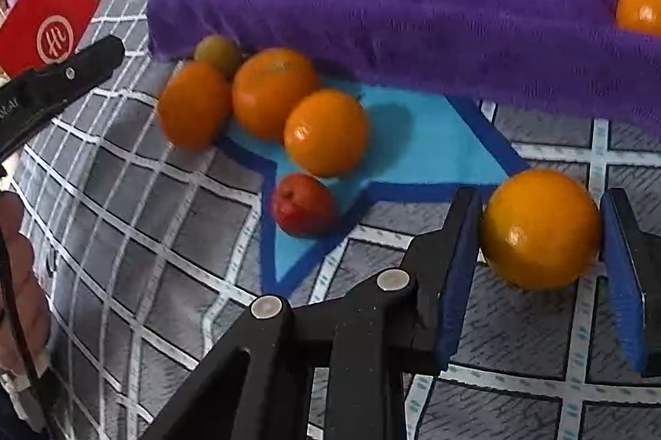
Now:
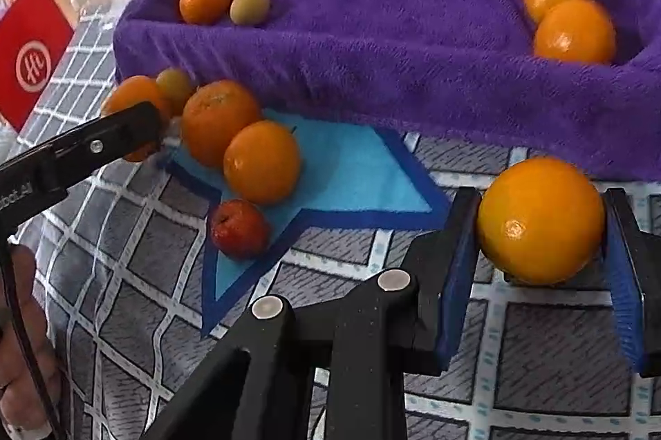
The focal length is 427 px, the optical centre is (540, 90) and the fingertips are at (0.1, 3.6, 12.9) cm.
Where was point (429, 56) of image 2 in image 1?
[501, 25]
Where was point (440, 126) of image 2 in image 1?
[518, 96]
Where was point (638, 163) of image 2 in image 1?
out of view
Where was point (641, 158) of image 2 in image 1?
out of view
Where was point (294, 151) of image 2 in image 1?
[362, 121]
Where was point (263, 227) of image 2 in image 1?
[330, 202]
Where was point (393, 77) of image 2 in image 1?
[465, 46]
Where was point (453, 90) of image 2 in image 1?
[530, 60]
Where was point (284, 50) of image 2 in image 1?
[341, 16]
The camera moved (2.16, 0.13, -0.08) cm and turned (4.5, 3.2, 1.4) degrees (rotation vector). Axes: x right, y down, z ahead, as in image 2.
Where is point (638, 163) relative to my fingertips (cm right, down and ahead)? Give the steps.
In image 1: out of view, so can't triangulate
Depth: about 13.8 cm
Right of the camera = (x - centre x) * depth / focal length = (638 - 540) * 13.8 / 427 = 3.2 cm
Down from the camera = (y - centre y) * depth / focal length = (163 - 90) * 13.8 / 427 = 2.4 cm
Offset = (right, down, depth) - fingertips = (3.2, 2.4, 13.8) - (0.1, 3.6, 12.9) = (3.1, -1.2, 0.9) cm
If I closed now, would that point be between the fingertips? maybe
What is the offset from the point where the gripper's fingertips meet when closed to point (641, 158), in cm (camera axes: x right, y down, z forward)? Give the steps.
In image 1: out of view, so can't triangulate
Depth: about 13.7 cm
Right of the camera: about 3.4 cm
Down from the camera: about 2.2 cm
Offset = (right, down, depth) - fingertips = (3.4, 2.2, 13.7) - (0.1, 3.6, 12.9) = (3.3, -1.4, 0.8) cm
If I closed now, would that point be between the fingertips? maybe
